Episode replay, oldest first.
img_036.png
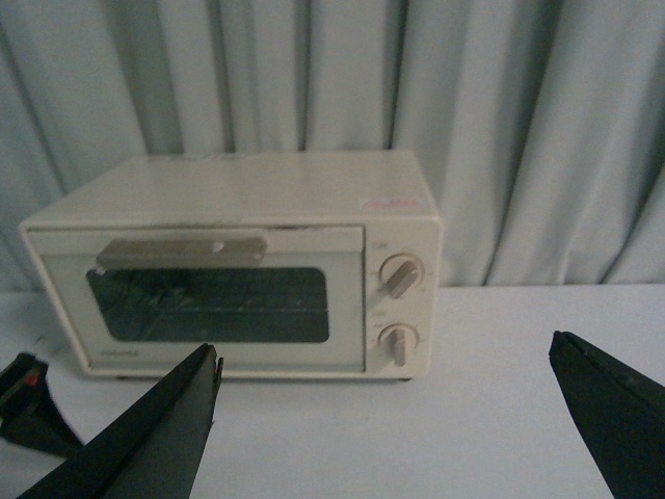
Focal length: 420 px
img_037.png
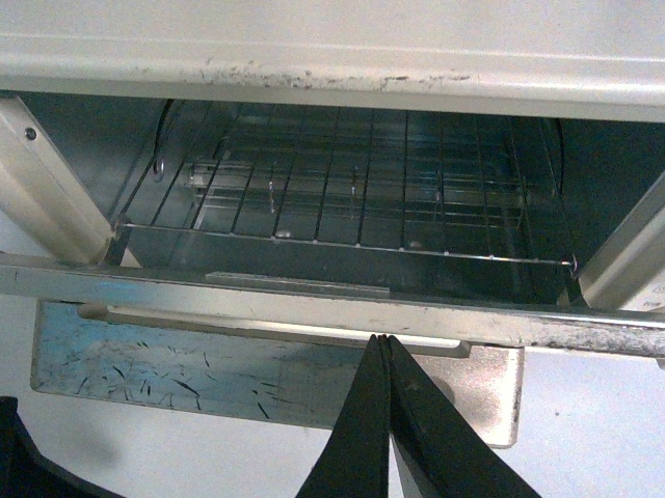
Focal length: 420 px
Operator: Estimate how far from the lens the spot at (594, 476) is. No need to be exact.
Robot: Roughly 23 centimeters.
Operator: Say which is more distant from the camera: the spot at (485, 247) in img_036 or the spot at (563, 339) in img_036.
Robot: It's the spot at (485, 247) in img_036.
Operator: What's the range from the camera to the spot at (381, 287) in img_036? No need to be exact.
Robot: The spot at (381, 287) in img_036 sits about 36 centimeters away.
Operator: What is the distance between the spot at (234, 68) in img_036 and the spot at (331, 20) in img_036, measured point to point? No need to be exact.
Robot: They're about 11 centimeters apart.
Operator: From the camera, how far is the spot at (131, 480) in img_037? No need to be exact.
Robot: Its depth is about 23 centimeters.
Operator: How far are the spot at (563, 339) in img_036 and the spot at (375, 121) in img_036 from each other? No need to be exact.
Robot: Estimated: 43 centimeters.
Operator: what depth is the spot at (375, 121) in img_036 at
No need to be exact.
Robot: It's about 49 centimeters away.
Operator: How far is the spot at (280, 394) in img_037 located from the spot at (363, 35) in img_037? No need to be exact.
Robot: Roughly 11 centimeters.
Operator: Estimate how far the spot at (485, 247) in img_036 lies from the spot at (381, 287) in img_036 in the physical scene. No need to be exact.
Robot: I get 28 centimeters.
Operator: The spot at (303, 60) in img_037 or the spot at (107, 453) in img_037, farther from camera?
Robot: It's the spot at (107, 453) in img_037.
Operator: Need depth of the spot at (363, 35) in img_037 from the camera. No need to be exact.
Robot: The depth is 11 centimeters.
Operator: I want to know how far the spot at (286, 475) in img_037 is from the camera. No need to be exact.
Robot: It's roughly 23 centimeters from the lens.
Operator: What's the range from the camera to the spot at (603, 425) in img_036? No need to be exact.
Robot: 8 centimeters, roughly.
